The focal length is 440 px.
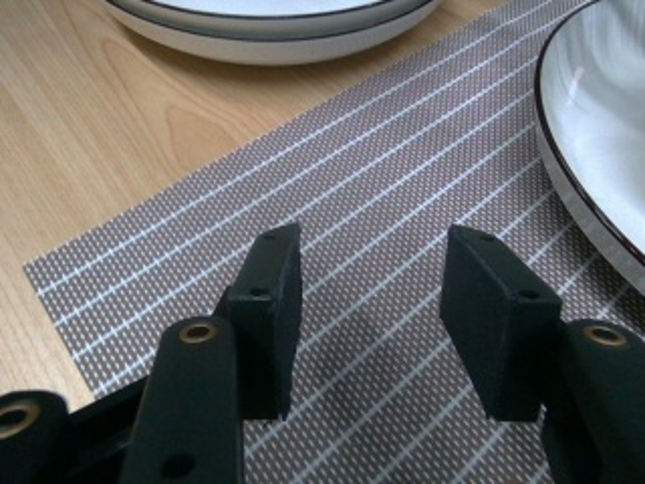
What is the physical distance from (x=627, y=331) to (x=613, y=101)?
14.4 centimetres

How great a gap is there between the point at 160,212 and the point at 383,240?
0.251 feet

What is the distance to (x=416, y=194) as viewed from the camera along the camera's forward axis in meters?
0.156

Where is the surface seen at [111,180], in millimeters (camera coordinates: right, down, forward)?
(-75, -22, 158)

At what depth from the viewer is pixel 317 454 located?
0.363ft

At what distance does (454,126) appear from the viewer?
0.176 metres

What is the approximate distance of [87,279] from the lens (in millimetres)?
136

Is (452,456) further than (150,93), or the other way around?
(150,93)

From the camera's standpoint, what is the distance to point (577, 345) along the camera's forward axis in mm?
63

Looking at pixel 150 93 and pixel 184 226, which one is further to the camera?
pixel 150 93

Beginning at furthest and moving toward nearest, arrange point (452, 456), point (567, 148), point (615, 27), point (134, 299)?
point (615, 27) > point (567, 148) > point (134, 299) > point (452, 456)

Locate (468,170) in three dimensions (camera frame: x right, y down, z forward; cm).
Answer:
(5.5, -2.7, 16.3)

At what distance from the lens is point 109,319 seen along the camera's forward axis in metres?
0.129

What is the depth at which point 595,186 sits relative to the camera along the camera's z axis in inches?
5.78

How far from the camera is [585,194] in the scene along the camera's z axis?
0.378 feet

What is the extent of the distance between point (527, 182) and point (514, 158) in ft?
0.040

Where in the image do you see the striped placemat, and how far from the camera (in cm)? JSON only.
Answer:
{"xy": [377, 172], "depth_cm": 16.1}

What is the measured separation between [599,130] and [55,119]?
211 millimetres
